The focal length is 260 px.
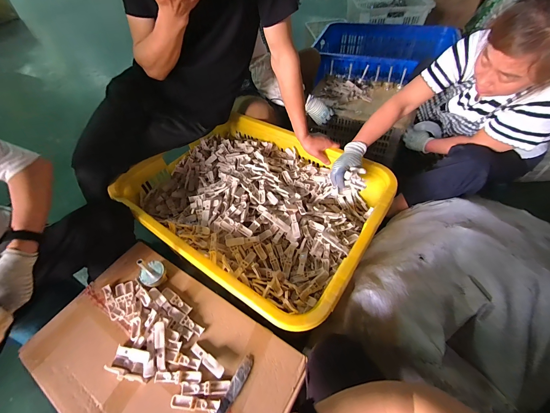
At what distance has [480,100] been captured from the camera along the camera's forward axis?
0.996 meters

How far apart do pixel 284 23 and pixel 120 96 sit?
0.606 m

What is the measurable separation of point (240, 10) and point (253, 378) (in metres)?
0.951

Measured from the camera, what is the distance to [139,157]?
37.82 inches

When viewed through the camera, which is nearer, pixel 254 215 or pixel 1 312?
pixel 1 312

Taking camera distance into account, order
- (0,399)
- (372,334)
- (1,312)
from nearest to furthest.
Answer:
1. (1,312)
2. (372,334)
3. (0,399)

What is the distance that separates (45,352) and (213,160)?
80.4 centimetres

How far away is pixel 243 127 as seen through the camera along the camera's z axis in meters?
1.196

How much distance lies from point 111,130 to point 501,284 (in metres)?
1.370

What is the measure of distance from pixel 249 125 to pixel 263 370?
37.19 inches

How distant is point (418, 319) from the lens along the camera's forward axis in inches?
27.27

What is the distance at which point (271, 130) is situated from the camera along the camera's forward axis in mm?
1109

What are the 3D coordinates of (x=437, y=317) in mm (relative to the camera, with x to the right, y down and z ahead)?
(438, 301, 696)

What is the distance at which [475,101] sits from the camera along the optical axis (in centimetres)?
101.1

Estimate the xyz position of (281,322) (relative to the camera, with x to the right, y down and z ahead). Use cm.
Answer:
(1.4, 26.1, 58.0)

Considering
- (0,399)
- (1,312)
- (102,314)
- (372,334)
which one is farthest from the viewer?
(0,399)

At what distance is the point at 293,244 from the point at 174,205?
48.2 cm

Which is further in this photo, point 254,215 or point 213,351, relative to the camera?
point 254,215

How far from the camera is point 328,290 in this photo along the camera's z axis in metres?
0.617

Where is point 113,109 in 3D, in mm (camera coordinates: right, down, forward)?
(-560, -337, 891)

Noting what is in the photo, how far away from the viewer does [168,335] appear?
1.997 ft

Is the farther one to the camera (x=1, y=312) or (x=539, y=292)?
(x=539, y=292)

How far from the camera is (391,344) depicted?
0.713m
